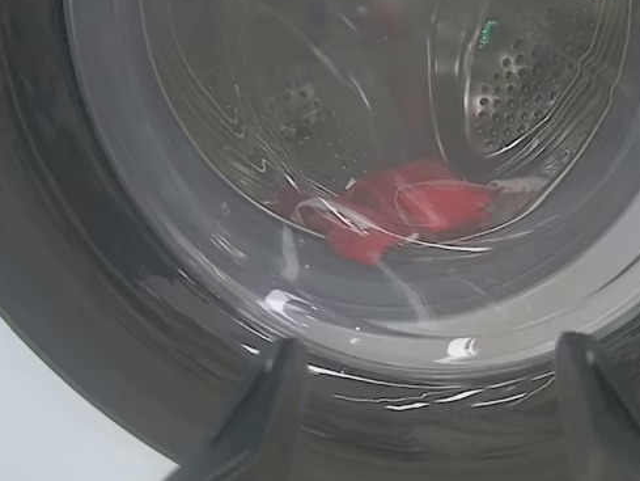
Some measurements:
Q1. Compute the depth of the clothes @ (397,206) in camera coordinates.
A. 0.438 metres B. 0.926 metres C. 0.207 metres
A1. A. 0.438 metres

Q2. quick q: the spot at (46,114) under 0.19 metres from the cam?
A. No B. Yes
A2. A. No

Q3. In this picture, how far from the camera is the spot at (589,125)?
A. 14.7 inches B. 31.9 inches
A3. A. 14.7 inches

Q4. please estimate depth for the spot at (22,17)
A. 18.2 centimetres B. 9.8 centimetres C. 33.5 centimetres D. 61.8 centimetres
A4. C. 33.5 centimetres

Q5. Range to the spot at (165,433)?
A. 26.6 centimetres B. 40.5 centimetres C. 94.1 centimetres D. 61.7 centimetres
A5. B. 40.5 centimetres

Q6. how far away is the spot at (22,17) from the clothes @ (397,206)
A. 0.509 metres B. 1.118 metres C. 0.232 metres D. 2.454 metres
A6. C. 0.232 metres

